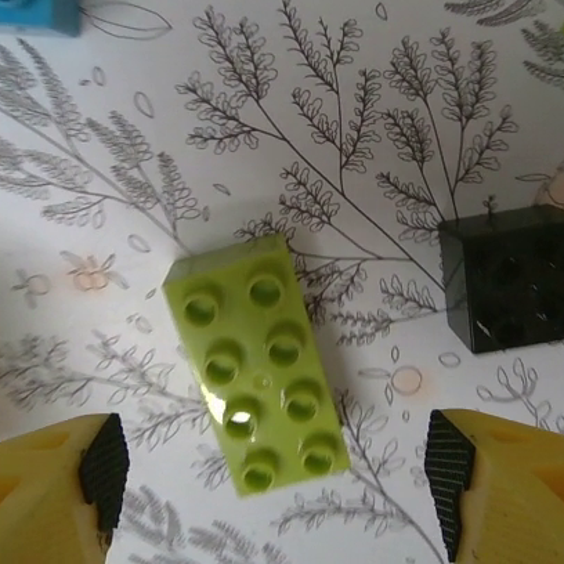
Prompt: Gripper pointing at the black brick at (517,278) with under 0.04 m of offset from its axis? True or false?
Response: False.

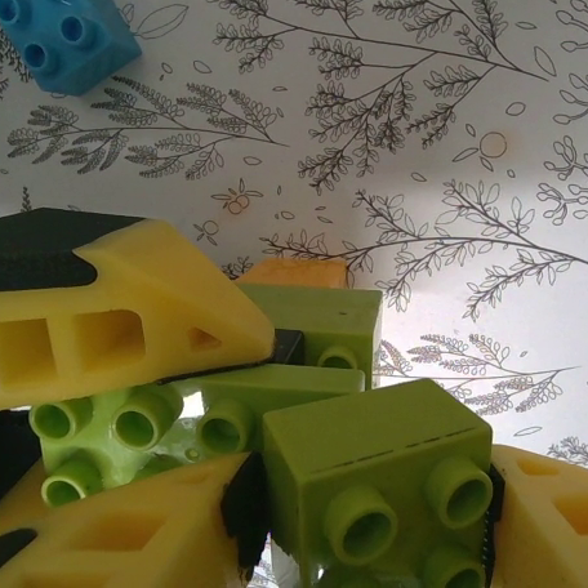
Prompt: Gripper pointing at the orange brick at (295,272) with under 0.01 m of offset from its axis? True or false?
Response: False.

